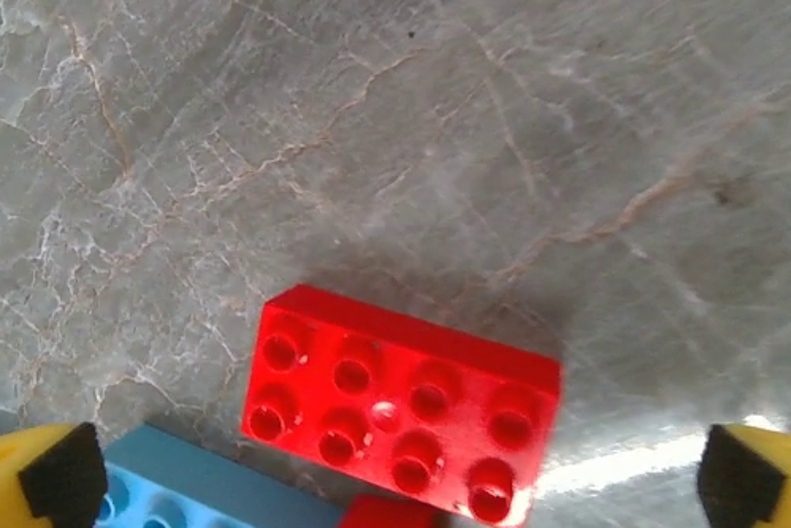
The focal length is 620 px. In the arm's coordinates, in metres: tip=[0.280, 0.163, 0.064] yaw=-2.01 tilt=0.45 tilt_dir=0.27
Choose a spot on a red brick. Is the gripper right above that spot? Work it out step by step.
Red brick: pixel (400, 405)
Where the gripper would land: (446, 379)
Error right in the picture ~ -0.009 m
Error up in the picture ~ -0.006 m
Picture right, in the arm's axes = (cos(yaw), sin(yaw)) = (cos(-2.01), sin(-2.01)) = (-0.425, -0.905)
Picture up, in the arm's axes = (-sin(yaw), cos(yaw)) = (0.905, -0.425)
Move = error right * picture right + error up * picture up = -0.009 * (-0.425, -0.905) + (-0.006) * (0.905, -0.425) = (-0.002, 0.011) m
New position = tip + move = (0.280, 0.163) + (-0.002, 0.011) = (0.278, 0.174) m
Length of the move = sqrt((-0.002)**2 + 0.011**2) = 0.011 m
Lined up (within 0.02 m)? 0.011 < 0.02, so yes
